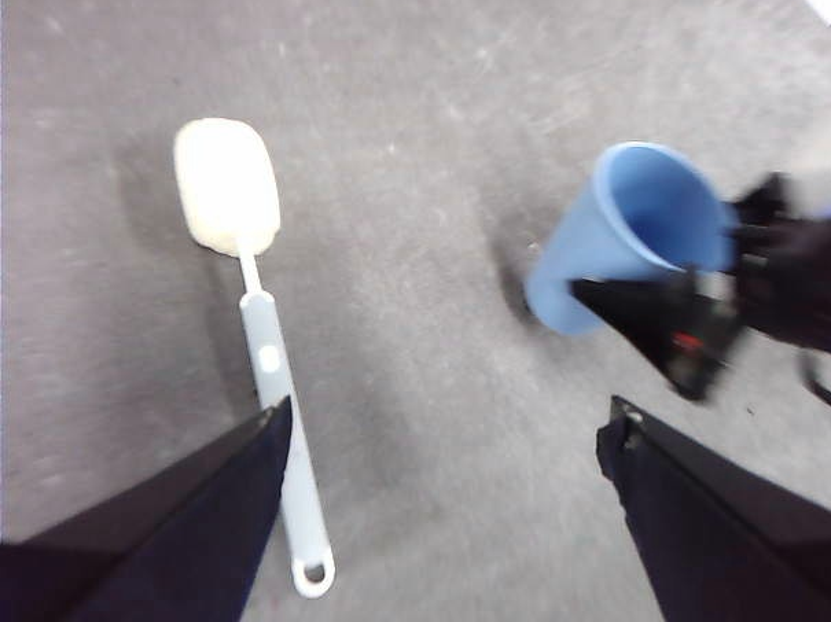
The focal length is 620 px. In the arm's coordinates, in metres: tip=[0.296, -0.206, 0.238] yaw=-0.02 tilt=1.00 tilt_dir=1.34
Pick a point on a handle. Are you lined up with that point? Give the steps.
Handle: pixel (312, 566)
Where the gripper would land if lowered vertically: (313, 596)
Offset right in the picture ≈ -0.002 m
Offset up in the picture ≈ 0.014 m
Picture right, in the arm's axes = (cos(yaw), sin(yaw)) = (cos(-0.02), sin(-0.02)) = (1.000, -0.020)
Picture up, in the arm's axes = (-sin(yaw), cos(yaw)) = (0.020, 1.000)
Move = offset right × picture right + offset up × picture up = -0.002 × (1.000, -0.020) + 0.014 × (0.020, 1.000) = (-0.002, 0.014) m
New position = tip + move = (0.296, -0.206) + (-0.002, 0.014) = (0.294, -0.192) m
Distance to move = √((-0.002)² + 0.014²) = 0.014 m
Lined up (within 0.02 m)? 0.014 < 0.02, so yes
